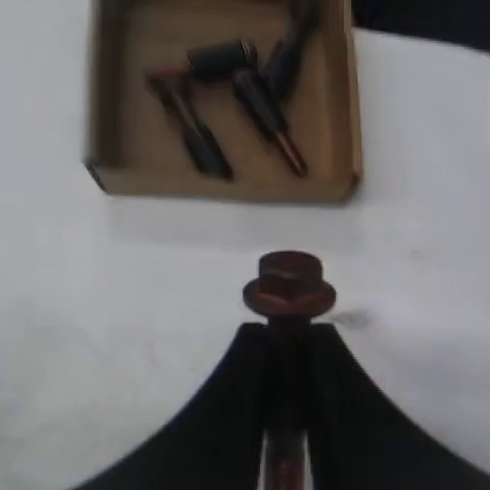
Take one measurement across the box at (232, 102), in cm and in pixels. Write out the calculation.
True size ≈ 15.7 cm
Opposite edges: (88, 102), (358, 102)
Size in the image = 358 − 88 = 270 px
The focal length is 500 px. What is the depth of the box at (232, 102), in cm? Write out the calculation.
Depth = focal length × true size ÷ size in the image = 500 × 15.7 ÷ 270 = 29.1 cm
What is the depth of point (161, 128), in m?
0.325
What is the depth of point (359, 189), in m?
0.333
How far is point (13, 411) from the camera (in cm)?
26.2
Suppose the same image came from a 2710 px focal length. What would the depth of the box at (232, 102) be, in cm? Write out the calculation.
Depth = focal length × true size ÷ size in the image = 2710 × 15.7 ÷ 270 = 157.6 cm
